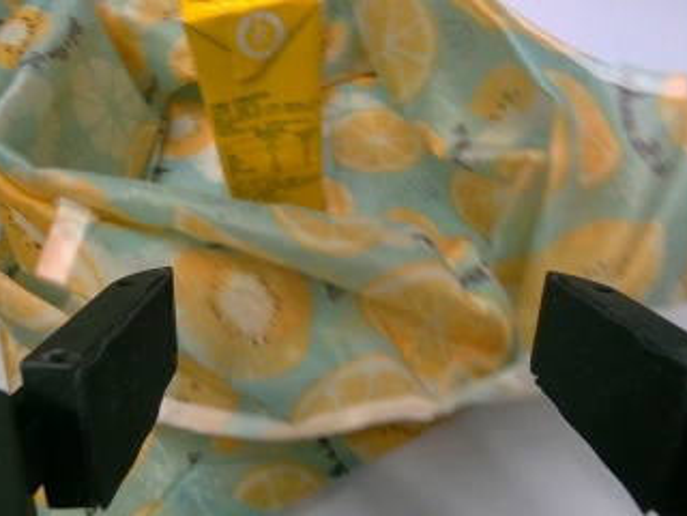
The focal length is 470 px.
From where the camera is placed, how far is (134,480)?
136 millimetres

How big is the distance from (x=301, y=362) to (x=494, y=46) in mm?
115

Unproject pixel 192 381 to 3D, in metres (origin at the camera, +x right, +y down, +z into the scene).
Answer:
(-0.043, 0.035, 0.131)

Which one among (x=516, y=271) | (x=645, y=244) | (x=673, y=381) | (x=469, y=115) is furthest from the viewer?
(x=469, y=115)

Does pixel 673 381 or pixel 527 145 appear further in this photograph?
pixel 527 145

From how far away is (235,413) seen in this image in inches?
5.12

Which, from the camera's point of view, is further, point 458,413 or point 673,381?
point 458,413

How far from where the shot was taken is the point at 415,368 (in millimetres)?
139

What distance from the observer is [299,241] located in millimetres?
127

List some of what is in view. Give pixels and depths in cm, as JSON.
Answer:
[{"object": "carton", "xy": [256, 102], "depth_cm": 15.5}]

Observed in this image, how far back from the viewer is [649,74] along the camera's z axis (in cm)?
14.0

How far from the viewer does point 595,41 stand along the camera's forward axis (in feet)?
0.992

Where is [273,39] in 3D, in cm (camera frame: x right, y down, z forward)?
(-2.1, -6.5, 13.8)

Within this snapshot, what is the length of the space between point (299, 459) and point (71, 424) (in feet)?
0.337

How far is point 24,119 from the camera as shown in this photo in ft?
0.485

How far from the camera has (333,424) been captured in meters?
0.122

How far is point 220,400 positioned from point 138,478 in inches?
1.47

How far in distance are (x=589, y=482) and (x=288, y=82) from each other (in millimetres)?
168
